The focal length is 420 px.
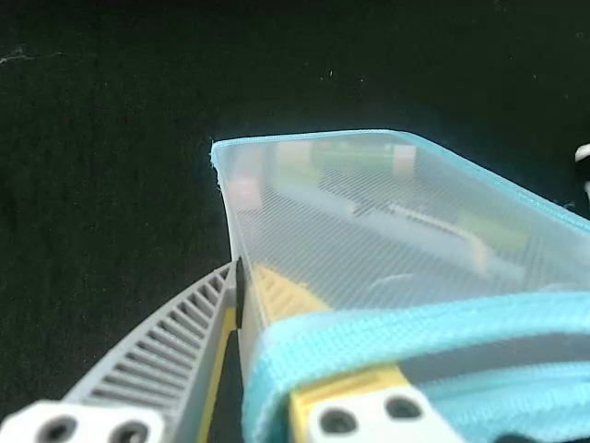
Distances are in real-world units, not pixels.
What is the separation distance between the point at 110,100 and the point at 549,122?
35.1 cm

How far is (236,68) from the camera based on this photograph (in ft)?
1.141

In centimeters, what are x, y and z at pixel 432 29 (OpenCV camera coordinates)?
(12.2, -15.3, 34.8)

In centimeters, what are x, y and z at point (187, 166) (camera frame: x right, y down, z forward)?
(-7.7, -3.9, 33.1)

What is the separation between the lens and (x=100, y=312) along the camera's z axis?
304 mm

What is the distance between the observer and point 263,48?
1.150ft

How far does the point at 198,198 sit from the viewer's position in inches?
12.79

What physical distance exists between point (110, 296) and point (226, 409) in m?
0.118

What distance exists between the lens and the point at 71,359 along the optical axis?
0.297m

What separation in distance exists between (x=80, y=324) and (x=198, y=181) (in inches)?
5.27

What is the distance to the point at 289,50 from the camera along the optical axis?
1.145 feet

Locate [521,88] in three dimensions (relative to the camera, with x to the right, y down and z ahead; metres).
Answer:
(0.188, -0.102, 0.335)

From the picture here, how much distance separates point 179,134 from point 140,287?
0.405ft

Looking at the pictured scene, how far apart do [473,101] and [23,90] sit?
365 millimetres

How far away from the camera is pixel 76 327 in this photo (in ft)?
0.993

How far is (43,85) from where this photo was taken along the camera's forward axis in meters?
0.348

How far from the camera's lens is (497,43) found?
1.123 feet

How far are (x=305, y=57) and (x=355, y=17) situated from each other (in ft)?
0.180
